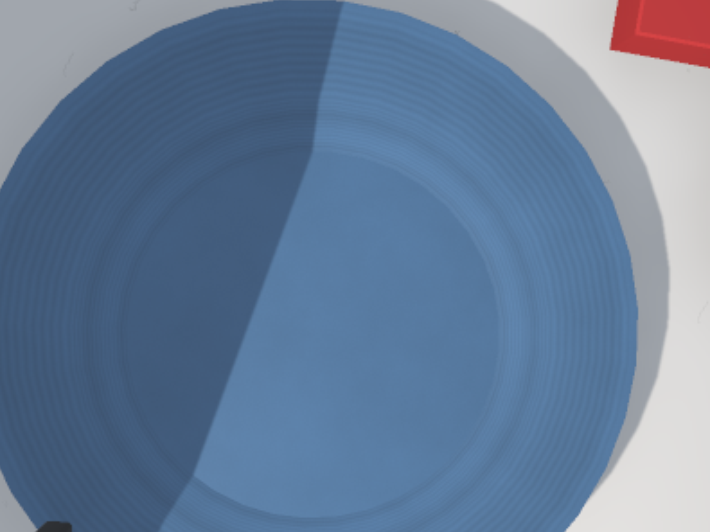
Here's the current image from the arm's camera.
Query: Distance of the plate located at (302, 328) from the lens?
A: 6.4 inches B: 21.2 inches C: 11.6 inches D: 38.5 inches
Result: C
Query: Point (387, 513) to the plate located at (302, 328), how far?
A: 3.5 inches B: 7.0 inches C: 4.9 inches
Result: A
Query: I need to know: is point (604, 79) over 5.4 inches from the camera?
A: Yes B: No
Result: A
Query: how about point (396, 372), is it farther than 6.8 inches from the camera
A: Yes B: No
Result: A
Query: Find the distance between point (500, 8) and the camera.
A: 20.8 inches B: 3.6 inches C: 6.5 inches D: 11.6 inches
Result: D
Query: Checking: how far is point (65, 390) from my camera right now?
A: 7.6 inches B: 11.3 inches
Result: B
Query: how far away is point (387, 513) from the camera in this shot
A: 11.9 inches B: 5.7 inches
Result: A
